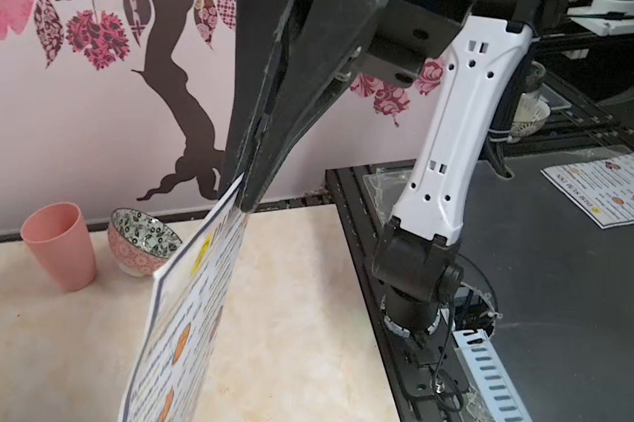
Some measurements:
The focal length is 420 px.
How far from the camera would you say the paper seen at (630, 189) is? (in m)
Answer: It's about 0.697 m away.
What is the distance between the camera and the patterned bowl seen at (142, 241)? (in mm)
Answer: 637 mm from the camera.
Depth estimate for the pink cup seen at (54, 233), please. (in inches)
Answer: 24.5 in.
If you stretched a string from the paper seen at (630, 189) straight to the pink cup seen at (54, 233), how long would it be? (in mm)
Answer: Looks like 917 mm.
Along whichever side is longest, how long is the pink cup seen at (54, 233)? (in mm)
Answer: About 120 mm.
